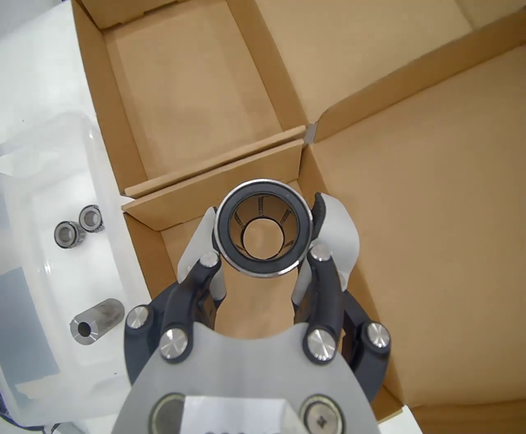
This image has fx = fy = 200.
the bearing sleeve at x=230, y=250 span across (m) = 0.05
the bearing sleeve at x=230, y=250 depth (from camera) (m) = 0.09
